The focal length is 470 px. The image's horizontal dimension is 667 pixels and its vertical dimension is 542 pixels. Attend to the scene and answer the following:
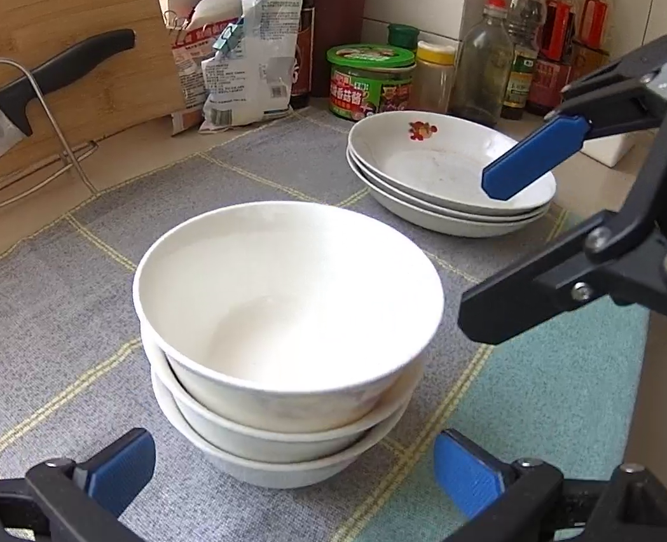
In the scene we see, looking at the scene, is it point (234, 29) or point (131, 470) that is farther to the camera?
point (234, 29)

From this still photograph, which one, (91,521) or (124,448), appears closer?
(91,521)

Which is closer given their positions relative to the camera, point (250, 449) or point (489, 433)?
point (250, 449)

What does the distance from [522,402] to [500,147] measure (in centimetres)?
27.9

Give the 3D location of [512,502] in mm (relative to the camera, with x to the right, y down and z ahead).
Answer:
(36, 43, 79)

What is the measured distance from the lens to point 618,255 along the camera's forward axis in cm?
9.2

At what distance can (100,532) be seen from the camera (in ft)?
0.207

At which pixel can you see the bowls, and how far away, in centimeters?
[288, 334], 21.3 centimeters

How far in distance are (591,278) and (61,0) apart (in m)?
0.427

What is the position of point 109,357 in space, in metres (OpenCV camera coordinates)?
(-0.128, 0.048, 0.248)

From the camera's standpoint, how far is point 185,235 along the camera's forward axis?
191 mm

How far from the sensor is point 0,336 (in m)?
0.248

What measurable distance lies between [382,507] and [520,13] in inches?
25.08

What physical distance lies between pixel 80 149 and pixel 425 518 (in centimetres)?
37.7

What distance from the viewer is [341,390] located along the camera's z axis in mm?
129

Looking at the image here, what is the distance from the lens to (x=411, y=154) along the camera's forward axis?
43.8 cm

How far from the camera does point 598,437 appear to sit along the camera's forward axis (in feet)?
0.767

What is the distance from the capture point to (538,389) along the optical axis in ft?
0.851
